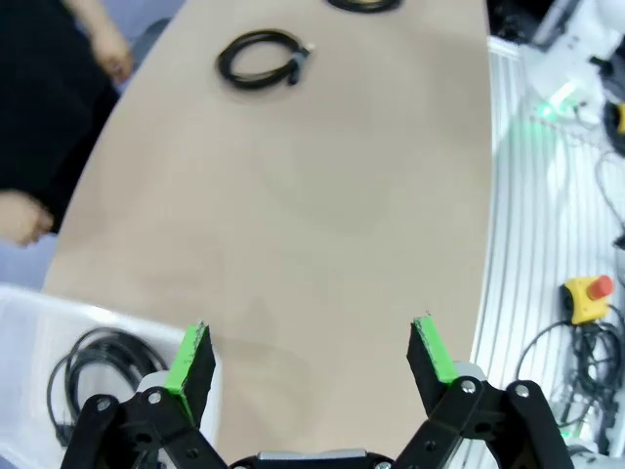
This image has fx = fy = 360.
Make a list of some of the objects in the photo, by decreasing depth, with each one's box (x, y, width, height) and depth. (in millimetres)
1. coiled black cable: [217, 29, 95, 61]; 492 mm
2. coiled black cable: [515, 305, 110, 134]; 472 mm
3. coiled black cable: [47, 327, 120, 121]; 335 mm

